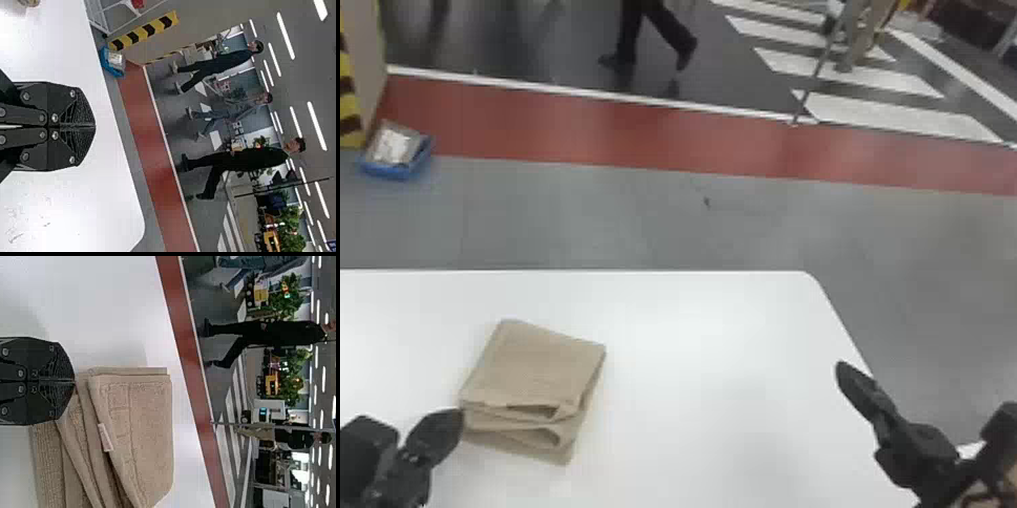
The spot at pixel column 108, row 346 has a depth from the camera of 29 cm.
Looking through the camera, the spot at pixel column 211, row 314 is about 395 cm away.
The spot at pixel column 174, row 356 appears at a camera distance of 46 cm.
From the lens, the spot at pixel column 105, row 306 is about 28 cm away.
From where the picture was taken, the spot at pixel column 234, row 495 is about 516 cm away.
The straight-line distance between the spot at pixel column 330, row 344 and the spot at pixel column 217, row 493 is 753 cm.
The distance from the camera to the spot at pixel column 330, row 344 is 859 cm.
